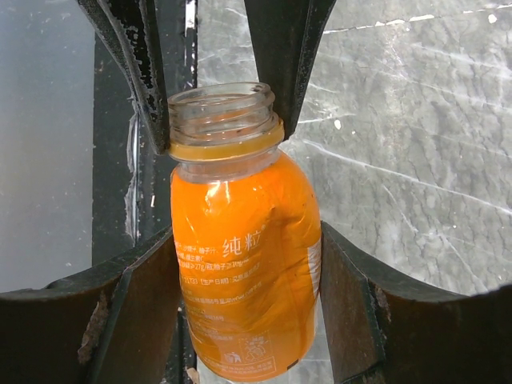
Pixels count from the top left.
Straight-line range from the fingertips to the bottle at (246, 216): 5.4 cm.
